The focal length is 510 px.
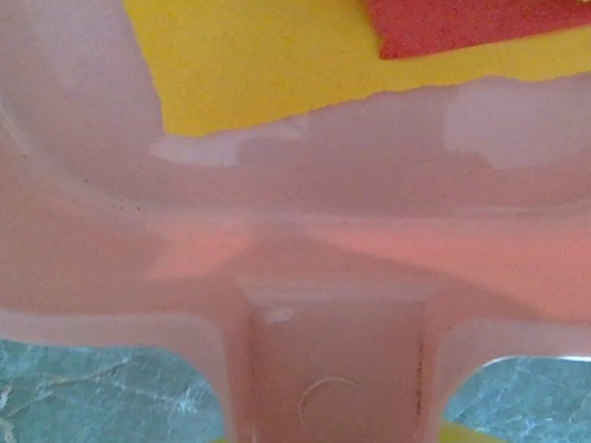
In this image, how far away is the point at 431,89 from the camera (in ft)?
0.260

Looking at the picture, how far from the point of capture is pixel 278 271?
65 mm

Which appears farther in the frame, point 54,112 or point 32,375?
point 32,375

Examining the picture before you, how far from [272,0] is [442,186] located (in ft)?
0.126

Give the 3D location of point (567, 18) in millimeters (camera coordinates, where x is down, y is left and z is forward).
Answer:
(-29, -39, 72)

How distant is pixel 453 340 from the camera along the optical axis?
0.174 ft

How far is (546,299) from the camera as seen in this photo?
58 mm

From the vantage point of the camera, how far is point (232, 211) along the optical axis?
0.084 m

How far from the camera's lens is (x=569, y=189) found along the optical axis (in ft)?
0.257

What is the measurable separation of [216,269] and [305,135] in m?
0.028

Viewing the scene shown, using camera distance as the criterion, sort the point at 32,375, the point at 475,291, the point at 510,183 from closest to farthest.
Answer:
the point at 475,291 → the point at 510,183 → the point at 32,375

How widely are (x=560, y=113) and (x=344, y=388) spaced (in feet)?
0.179

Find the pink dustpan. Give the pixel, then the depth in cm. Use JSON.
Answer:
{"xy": [332, 267], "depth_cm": 6.5}

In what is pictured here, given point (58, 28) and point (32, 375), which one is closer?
point (58, 28)

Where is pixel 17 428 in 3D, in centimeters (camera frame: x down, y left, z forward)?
(5.8, 7.7, 14.1)

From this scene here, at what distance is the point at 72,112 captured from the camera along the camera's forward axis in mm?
86

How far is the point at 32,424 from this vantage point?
0.140 metres
